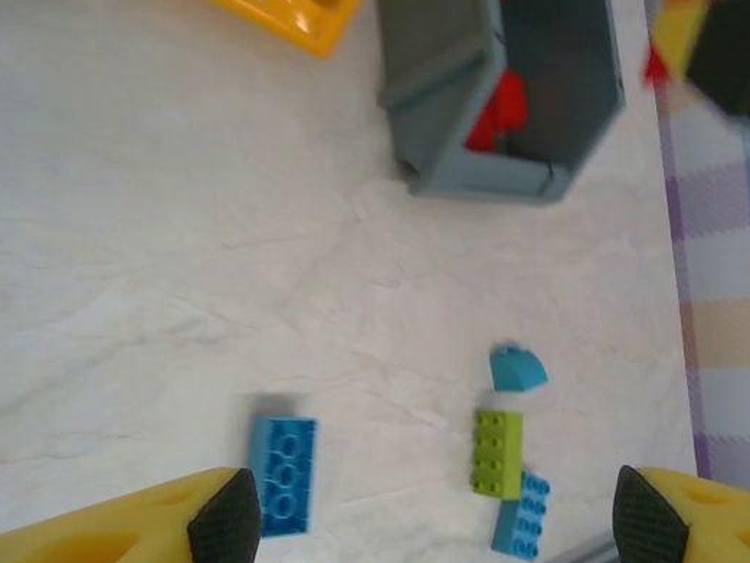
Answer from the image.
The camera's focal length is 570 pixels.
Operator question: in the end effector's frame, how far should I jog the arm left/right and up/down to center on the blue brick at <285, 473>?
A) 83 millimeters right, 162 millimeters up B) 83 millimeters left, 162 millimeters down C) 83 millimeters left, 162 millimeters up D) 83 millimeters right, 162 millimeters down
B) 83 millimeters left, 162 millimeters down
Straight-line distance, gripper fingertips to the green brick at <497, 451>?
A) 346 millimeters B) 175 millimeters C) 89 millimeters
A) 346 millimeters
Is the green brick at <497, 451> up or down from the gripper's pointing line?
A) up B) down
B) down
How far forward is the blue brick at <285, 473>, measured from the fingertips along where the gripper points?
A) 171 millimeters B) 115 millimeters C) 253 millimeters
A) 171 millimeters
